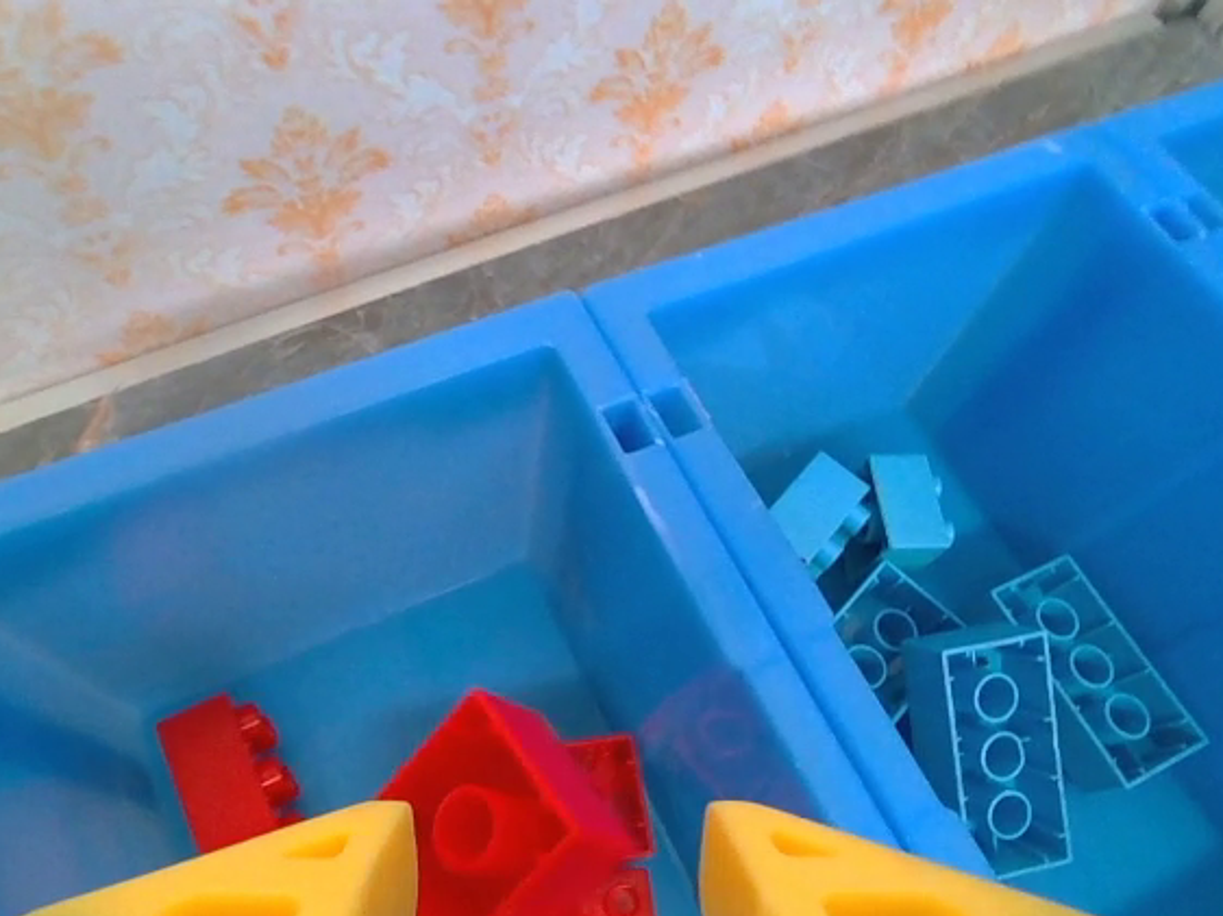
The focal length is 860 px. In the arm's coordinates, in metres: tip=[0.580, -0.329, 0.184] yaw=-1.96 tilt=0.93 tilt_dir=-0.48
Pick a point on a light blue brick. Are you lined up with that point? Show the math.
Light blue brick: at (888, 610)
Where the gripper would land, going straight down: (502, 912)
Gap right in the image ≈ 0.113 m
Gap up in the image ≈ 0.082 m
Image right, in the arm's axes = (cos(yaw), sin(yaw)) = (cos(-1.96), sin(-1.96)) = (-0.379, -0.925)
Image up, in the arm's axes = (-sin(yaw), cos(yaw)) = (0.925, -0.379)
Move = gap right * image right + gap up * image up = 0.113 * (-0.379, -0.925) + 0.082 * (0.925, -0.379) = (0.033, -0.136) m
Goal = tip + move = (0.580, -0.329) + (0.033, -0.136) = (0.613, -0.465) m
Length of the move = sqrt(0.033^2 + (-0.136)^2) = 0.140 m
Lined up (within 0.02 m)? 0.140 >= 0.02, so no
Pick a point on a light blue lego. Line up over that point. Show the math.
Light blue lego: at (1126, 727)
Where the gripper would land, going straight down: (502, 912)
Gap right in the image ≈ 0.180 m
Gap up in the image ≈ 0.048 m
Image right, in the arm's axes = (cos(yaw), sin(yaw)) = (cos(-1.96), sin(-1.96)) = (-0.379, -0.925)
Image up, in the arm's axes = (-sin(yaw), cos(yaw)) = (0.925, -0.379)
Move = gap right * image right + gap up * image up = 0.180 * (-0.379, -0.925) + 0.048 * (0.925, -0.379) = (-0.024, -0.185) m
Goal = tip + move = (0.580, -0.329) + (-0.024, -0.185) = (0.556, -0.514) m
Length of the move = sqrt((-0.024)^2 + (-0.185)^2) = 0.187 m
Lined up already (within 0.02 m)? 0.187 >= 0.02, so no
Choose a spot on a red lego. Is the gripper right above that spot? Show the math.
Red lego: at (236, 788)
Where the gripper would land, going straight down: (502, 912)
Gap right in the image ≈ -0.068 m
Gap up in the image ≈ 0.027 m
Image right, in the arm's axes = (cos(yaw), sin(yaw)) = (cos(-1.96), sin(-1.96)) = (-0.379, -0.925)
Image up, in the arm's axes = (-sin(yaw), cos(yaw)) = (0.925, -0.379)
Move = gap right * image right + gap up * image up = -0.068 * (-0.379, -0.925) + 0.027 * (0.925, -0.379) = (0.051, 0.053) m
Goal = tip + move = (0.580, -0.329) + (0.051, 0.053) = (0.631, -0.276) m
Length of the move = sqrt(0.051^2 + 0.053^2) = 0.074 m
Lined up (within 0.02 m)? 0.074 >= 0.02, so no
